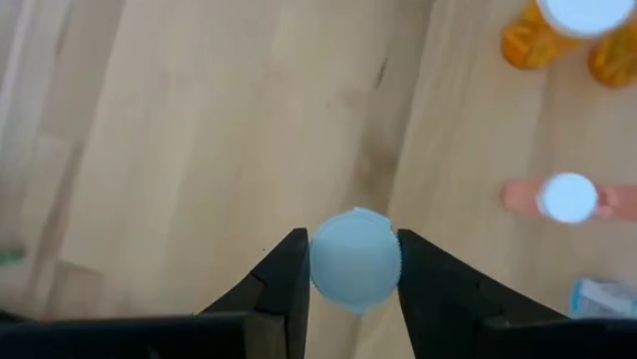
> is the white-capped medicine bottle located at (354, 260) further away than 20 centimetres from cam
Nope
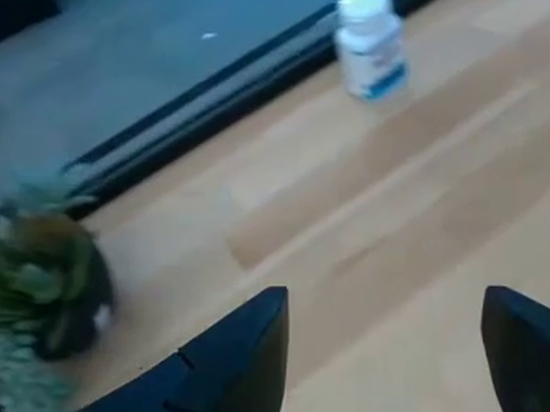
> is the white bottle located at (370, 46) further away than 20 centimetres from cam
Yep
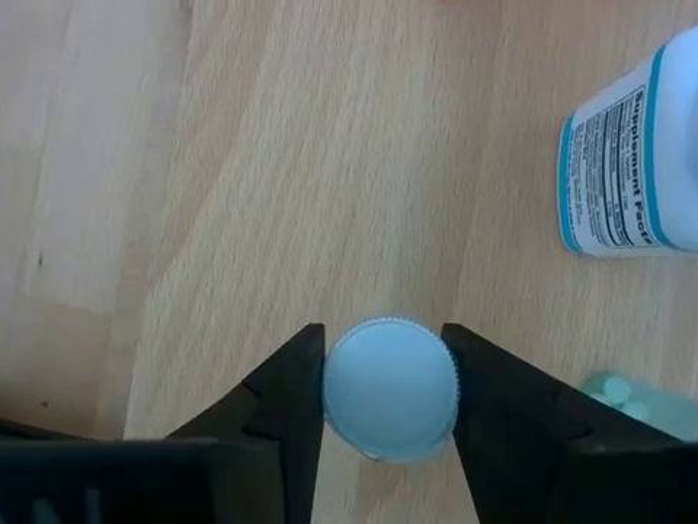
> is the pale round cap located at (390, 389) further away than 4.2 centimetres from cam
Yep
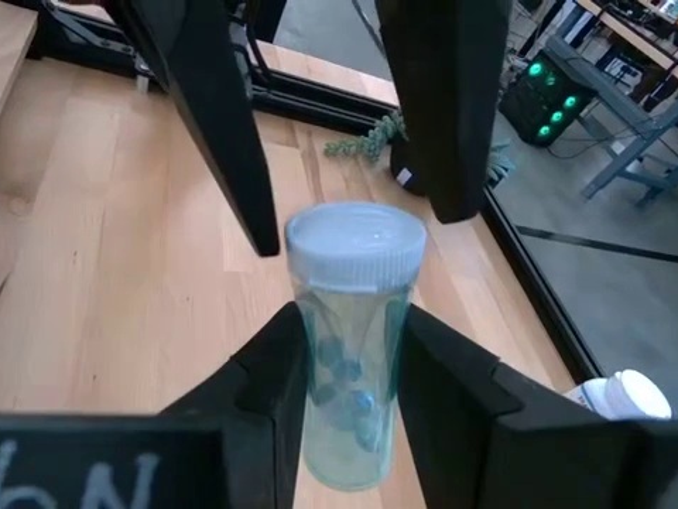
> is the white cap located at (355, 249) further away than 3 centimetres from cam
Yep
